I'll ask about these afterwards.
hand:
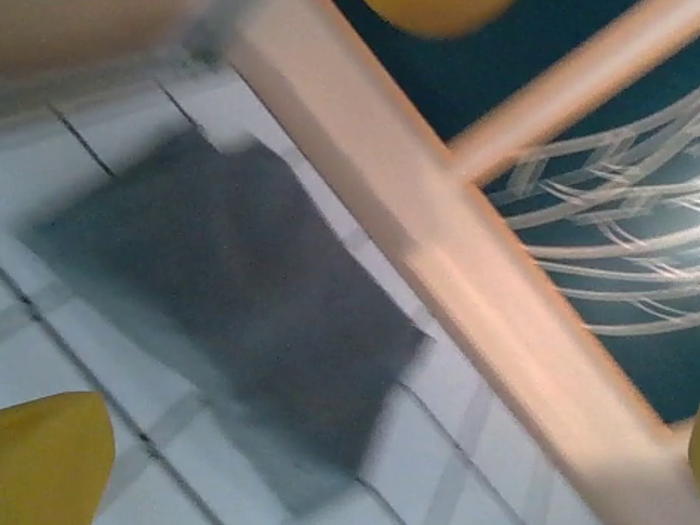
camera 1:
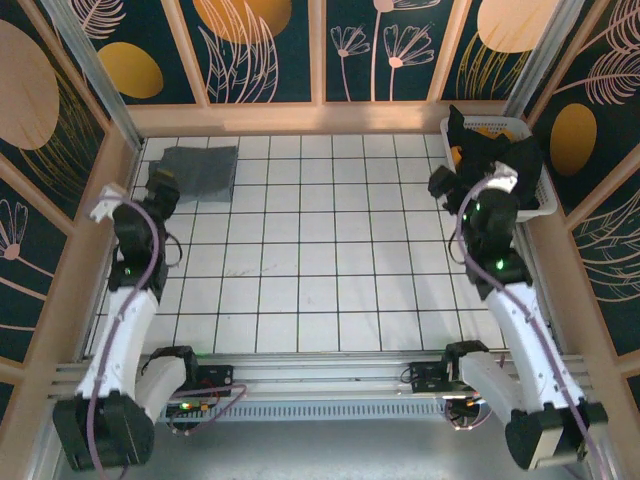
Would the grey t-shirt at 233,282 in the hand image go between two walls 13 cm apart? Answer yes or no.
no
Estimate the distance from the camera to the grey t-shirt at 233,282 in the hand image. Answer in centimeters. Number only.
38.7
